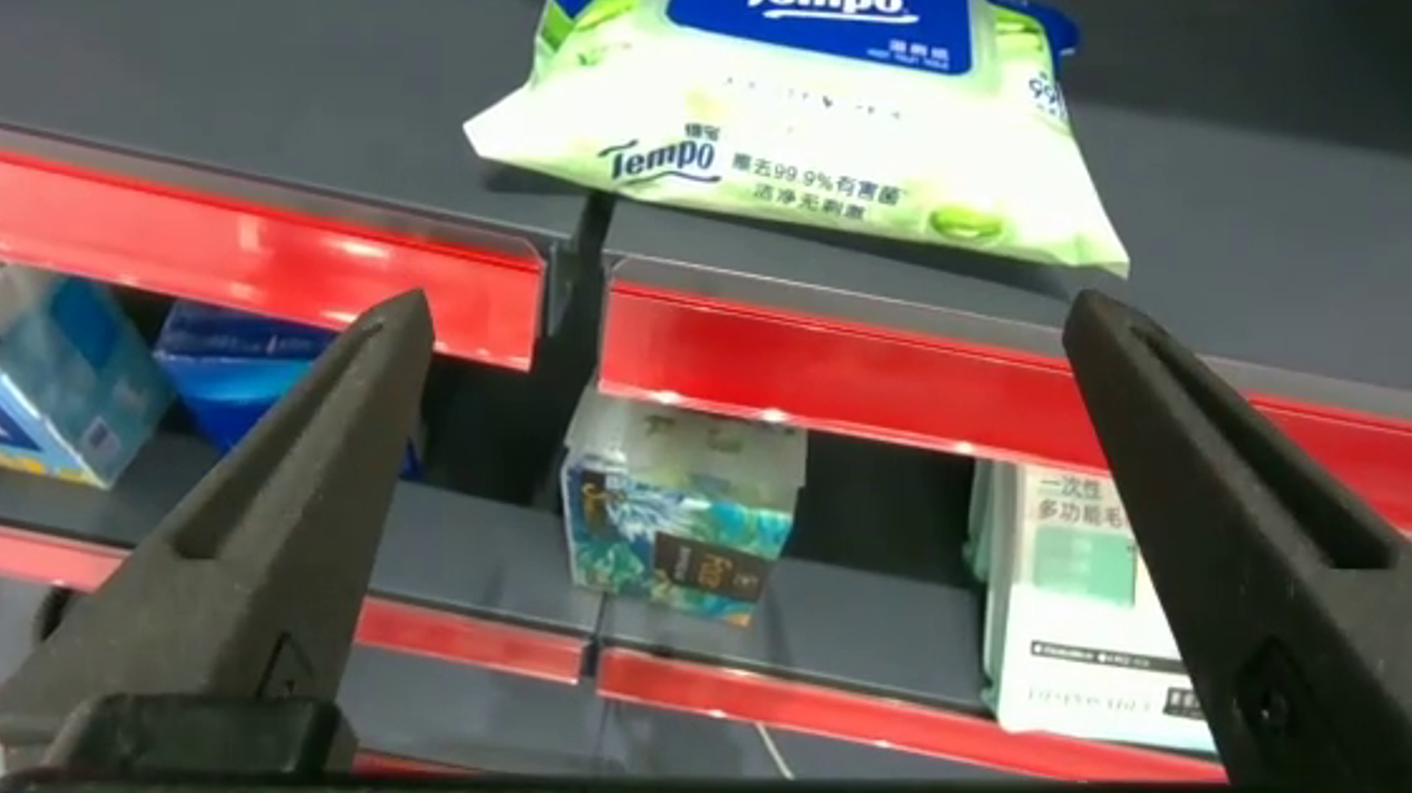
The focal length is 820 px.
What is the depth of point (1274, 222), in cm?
30.7
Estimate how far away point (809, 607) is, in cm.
61.0
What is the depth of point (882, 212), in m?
0.254
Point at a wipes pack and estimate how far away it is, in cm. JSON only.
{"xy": [781, 84], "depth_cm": 24.5}
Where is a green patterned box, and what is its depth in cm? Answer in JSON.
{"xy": [680, 482], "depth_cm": 45.7}
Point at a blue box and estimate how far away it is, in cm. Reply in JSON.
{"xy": [21, 381], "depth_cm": 52.5}
